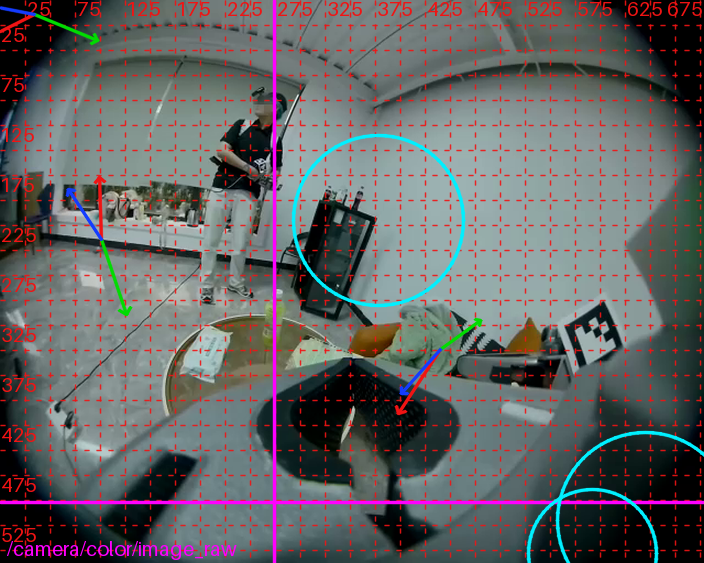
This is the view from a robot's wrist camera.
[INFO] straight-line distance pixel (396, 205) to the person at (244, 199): 1341 mm
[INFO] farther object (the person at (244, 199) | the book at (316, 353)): the person
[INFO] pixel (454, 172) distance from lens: 1012 mm
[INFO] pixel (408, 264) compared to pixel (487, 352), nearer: pixel (487, 352)
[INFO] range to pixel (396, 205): 1497 mm
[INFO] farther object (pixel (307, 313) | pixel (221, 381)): pixel (307, 313)
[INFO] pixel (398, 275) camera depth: 1402 mm
